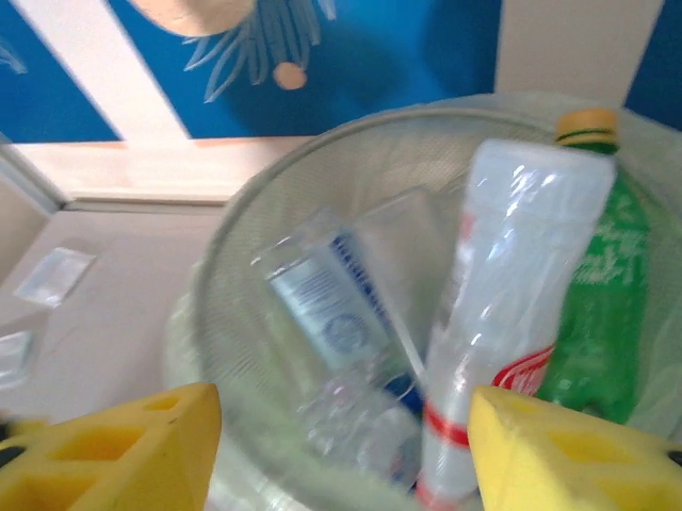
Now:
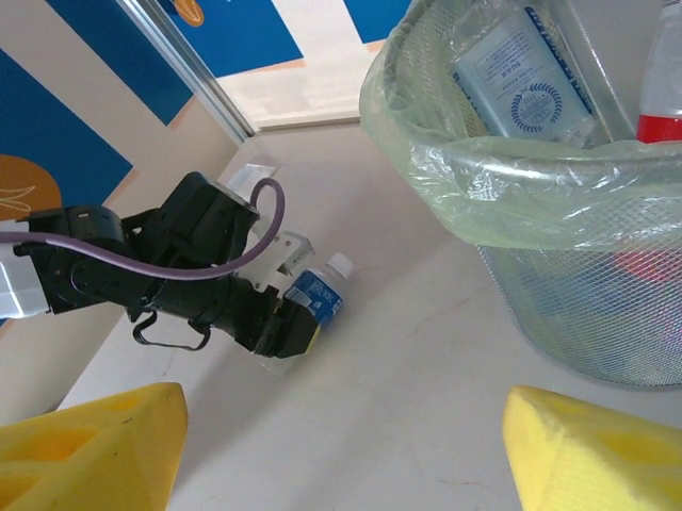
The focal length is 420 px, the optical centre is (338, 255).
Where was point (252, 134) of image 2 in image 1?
[64, 205]
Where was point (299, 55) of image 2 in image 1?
[121, 139]
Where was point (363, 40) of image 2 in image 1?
[193, 137]
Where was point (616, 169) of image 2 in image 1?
out of view
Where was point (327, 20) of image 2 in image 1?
[150, 114]
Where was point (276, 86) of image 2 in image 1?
[93, 163]
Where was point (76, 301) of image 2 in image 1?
moved
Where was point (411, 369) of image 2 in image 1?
out of view
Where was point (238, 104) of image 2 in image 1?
[45, 173]
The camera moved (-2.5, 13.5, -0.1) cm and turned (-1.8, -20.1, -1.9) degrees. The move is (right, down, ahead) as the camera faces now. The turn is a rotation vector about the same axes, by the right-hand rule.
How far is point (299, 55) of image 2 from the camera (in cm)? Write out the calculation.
Same point in image 1: (121, 139)
Lens distortion: small
Corrected for the turn = (121, 139) rotated by (1.8, 20.1, 1.9) degrees = (287, 133)
Parallax in y = 133 - 55 = 78 px
Pixels from centre = 133 - 255 = -122 px
Depth = (focal length · move down - pixels from centre · move ahead) / parallax = (420 · 13.5 - (-122) · (-0.1)) / 78 = (5670 - 12.2) / 78 = 5657.8 / 78 = 72.5 cm
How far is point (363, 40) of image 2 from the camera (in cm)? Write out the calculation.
Same point in image 1: (193, 137)
Lens distortion: small
Corrected for the turn = (193, 137) rotated by (1.8, 20.1, 1.9) degrees = (349, 127)
Parallax in y = 127 - 40 = 87 px
Pixels from centre = 127 - 255 = -128 px
Depth = (focal length · move down - pixels from centre · move ahead) / parallax = (420 · 13.5 - (-128) · (-0.1)) / 87 = (5670 - 12.8) / 87 = 5657.2 / 87 = 65.0 cm
